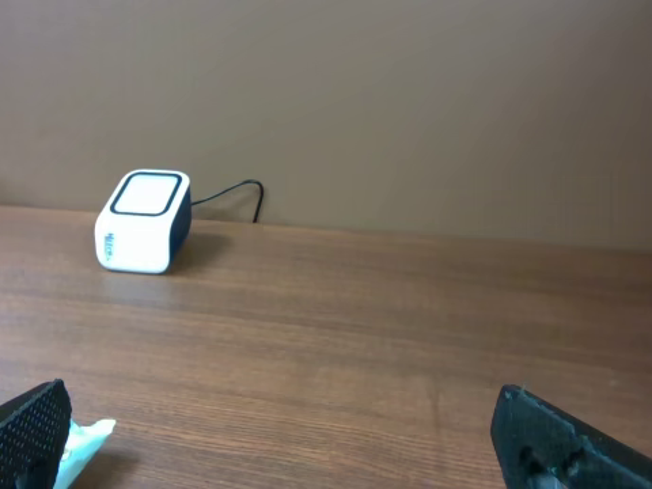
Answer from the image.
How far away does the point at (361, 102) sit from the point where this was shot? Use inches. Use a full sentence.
Along the camera's viewing axis, the point at (361, 102) is 21.8 inches out.
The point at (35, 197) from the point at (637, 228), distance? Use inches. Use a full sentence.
Measured point to point, the point at (35, 197) and the point at (637, 228) are 33.5 inches apart.
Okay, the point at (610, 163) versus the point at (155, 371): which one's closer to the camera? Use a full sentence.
Of the two, the point at (610, 163) and the point at (155, 371), the one nearest the camera is the point at (155, 371).
